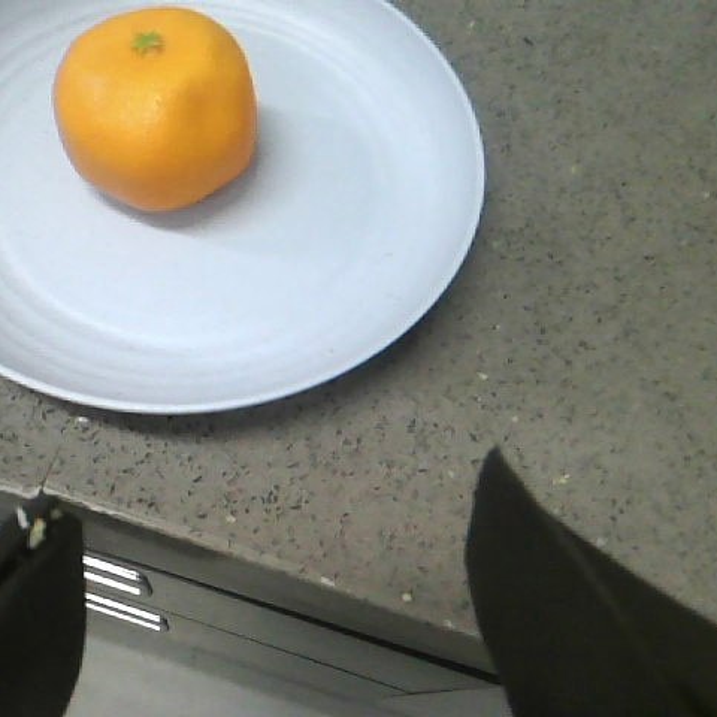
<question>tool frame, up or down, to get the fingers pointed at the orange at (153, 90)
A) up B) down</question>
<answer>A)</answer>
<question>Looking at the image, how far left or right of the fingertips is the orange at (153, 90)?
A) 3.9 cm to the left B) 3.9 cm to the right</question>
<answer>A)</answer>
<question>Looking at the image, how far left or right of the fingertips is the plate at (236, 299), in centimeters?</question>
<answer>1.2 cm to the left</answer>
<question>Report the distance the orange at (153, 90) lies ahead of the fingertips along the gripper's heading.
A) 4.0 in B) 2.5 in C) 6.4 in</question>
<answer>C)</answer>
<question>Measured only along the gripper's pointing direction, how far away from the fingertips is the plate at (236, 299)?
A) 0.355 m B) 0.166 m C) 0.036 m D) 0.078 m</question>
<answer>B)</answer>
